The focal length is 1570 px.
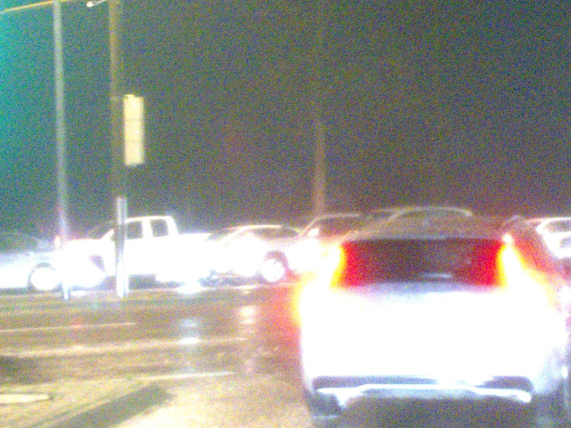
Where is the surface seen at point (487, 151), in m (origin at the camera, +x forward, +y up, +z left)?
(61.59, 2.42, -7.90)

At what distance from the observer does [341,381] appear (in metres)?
10.1

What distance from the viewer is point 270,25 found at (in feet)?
150

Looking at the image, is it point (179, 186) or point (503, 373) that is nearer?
point (503, 373)

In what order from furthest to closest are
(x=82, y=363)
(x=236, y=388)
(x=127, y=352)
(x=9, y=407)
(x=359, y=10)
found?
(x=359, y=10)
(x=127, y=352)
(x=82, y=363)
(x=236, y=388)
(x=9, y=407)

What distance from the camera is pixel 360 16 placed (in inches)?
1828

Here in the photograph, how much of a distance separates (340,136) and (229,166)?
44.4 ft

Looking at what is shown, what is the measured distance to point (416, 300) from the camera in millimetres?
10033

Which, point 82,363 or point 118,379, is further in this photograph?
point 82,363

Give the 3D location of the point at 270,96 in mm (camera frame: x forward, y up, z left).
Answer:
(47182, 3512, 435)

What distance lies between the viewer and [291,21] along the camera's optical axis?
4591cm

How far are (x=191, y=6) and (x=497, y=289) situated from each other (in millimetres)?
49825

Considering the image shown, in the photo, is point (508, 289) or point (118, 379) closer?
point (508, 289)

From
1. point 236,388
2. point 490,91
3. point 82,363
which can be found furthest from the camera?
point 490,91

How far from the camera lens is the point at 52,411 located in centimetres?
1129

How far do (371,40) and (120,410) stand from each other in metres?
35.3

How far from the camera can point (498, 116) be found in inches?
2417

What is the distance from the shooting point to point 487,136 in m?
59.7

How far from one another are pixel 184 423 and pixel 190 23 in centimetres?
4793

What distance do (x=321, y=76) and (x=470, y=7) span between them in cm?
1722

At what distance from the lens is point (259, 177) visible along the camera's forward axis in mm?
58645

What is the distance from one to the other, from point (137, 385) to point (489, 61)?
48.0 m

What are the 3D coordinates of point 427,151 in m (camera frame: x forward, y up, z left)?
(61.89, 2.42, -5.58)
